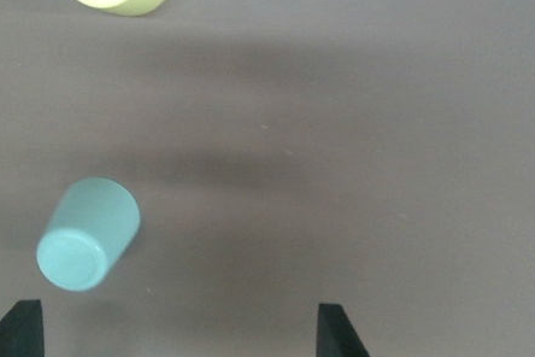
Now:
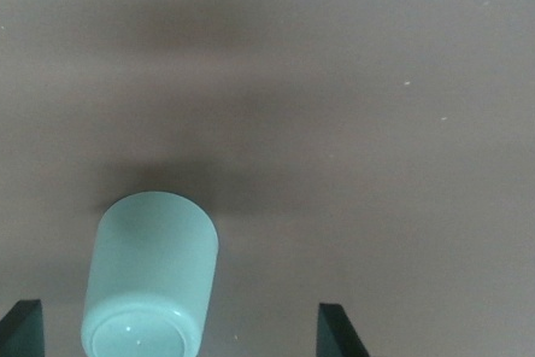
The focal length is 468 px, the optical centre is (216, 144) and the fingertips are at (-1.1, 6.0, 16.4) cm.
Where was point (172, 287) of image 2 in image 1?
[100, 235]
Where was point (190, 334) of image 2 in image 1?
[101, 261]
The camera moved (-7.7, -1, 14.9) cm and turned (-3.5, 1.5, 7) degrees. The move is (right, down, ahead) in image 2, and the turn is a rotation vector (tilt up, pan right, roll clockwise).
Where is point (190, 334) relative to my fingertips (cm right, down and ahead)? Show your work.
In image 1: (101, 261)
Lens distortion: small
With the camera's turn undone = (101, 261) rotated by (3.5, -1.5, -7) degrees = (103, 245)
Parallax in y = 245 - 334 = -89 px
Pixels from centre = 245 - 144 = 101 px
Depth = (focal length * move down - pixels from centre * move ahead) / parallax = (468 * (-1) - 101 * 14.9) / (-89) = (-468 - 1504.9) / (-89) = -1972.9 / (-89) = 22.2 cm
Right of the camera = (x - centre x) * depth / focal length = (190 - 216) * 22.2 / 468 = -1.2 cm
Down from the camera = (y - centre y) * depth / focal length = (334 - 144) * 22.2 / 468 = 9.0 cm
From the fingertips = (right, down, depth) - fingertips = (-1.2, 9.0, 22.2) - (-1.1, 6.0, 16.4) = (-0.1, 3.0, 5.8) cm
If I closed now, would that point be between the fingertips? no
